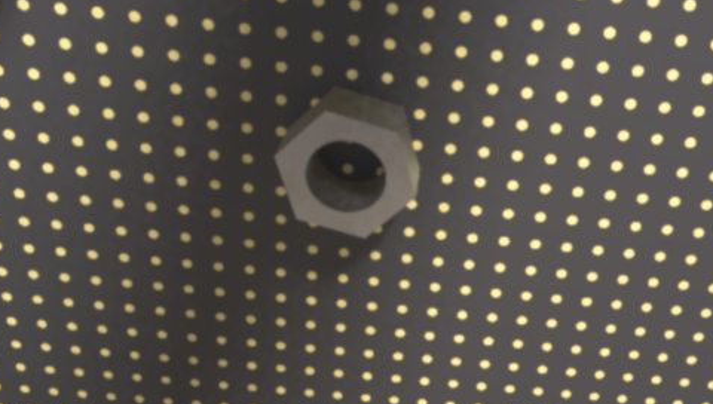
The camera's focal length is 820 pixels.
- Estimate the camera's range to the spot at pixel (502, 346). (Unit: centimetres)
- ~25.1 centimeters
- Can you tell me which is farther away, the nut at (333, 192) or the spot at pixel (235, 320)?
- The spot at pixel (235, 320)
- In terms of distance from the camera, by what margin does the spot at pixel (452, 314) exceed the spot at pixel (437, 33) (centimetres)?
- ~4.2 centimeters
- Is distance camera to the spot at pixel (511, 158) smaller than 10 centimeters? Reply YES or NO.
- NO
